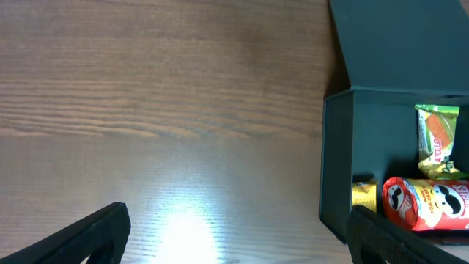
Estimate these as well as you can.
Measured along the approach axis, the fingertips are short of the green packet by 223 mm.
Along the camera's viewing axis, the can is 288 mm out.
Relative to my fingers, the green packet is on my right.
